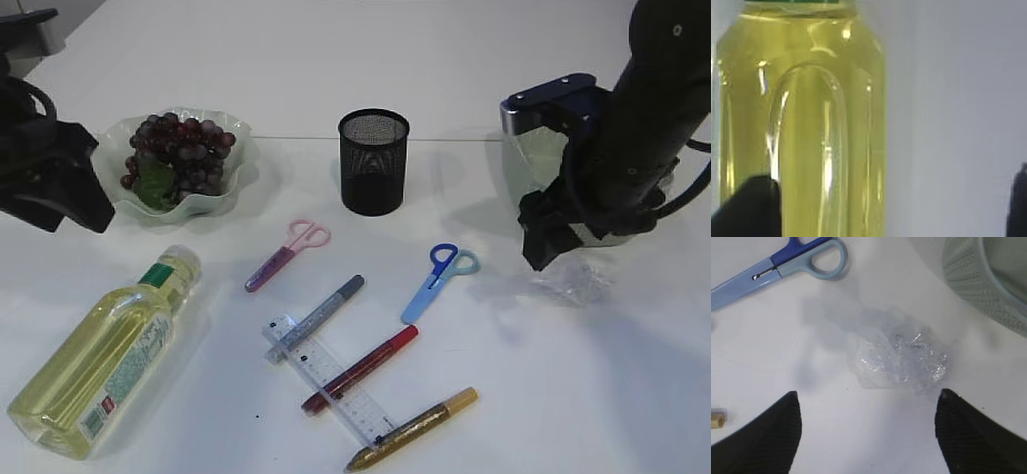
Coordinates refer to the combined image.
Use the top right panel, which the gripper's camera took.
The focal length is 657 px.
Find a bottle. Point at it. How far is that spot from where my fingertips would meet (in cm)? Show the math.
Where the fingertips would meet: at (895, 220), depth ≈ 12.0 cm
Bottle: at (801, 150), depth ≈ 24.3 cm
Ahead = object depth - fingertip depth = 24.3 - 12.0 = 12.3 cm
Right of the fingertips ≈ -3.3 cm
Down from the fingertips ≈ 0.7 cm
Total distance = sqrt(ahead^2 + right^2 + down^2) = sqrt(12.3^2 + (-3.3)^2 + 0.7^2) = 12.8 cm
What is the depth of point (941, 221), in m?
0.30
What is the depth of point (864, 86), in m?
0.24
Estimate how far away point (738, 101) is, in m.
0.23
